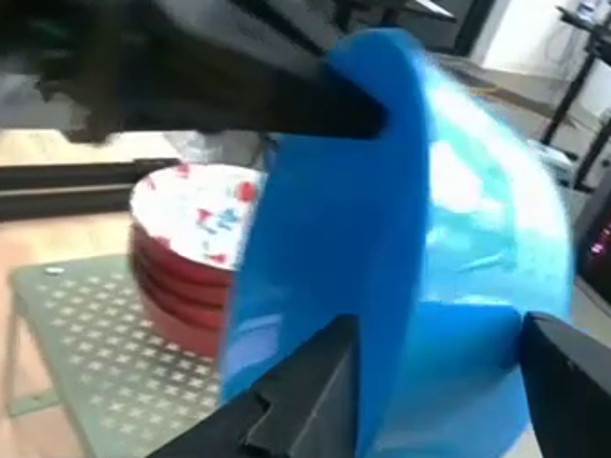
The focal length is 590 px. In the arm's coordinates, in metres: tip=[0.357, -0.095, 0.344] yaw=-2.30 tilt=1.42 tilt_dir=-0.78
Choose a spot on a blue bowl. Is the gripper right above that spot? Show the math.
Blue bowl: at (408, 235)
Spot straight below the gripper: (447, 334)
Gap right in the picture ≈ -0.014 m
Gap up in the picture ≈ 0.002 m
Picture right, in the arm's axes = (cos(yaw), sin(yaw)) = (cos(-2.30), sin(-2.30)) = (-0.666, -0.746)
Picture up, in the arm's axes = (-sin(yaw), cos(yaw)) = (0.746, -0.666)
Move = gap right × picture right + gap up × picture up = -0.014 × (-0.666, -0.746) + 0.002 × (0.746, -0.666) = (0.011, 0.009) m
New position = tip + move = (0.357, -0.095) + (0.011, 0.009) = (0.368, -0.086) m
Distance to move = √(0.011² + 0.009²) = 0.014 m
Lined up (within 0.02 m)? 0.014 < 0.02, so yes
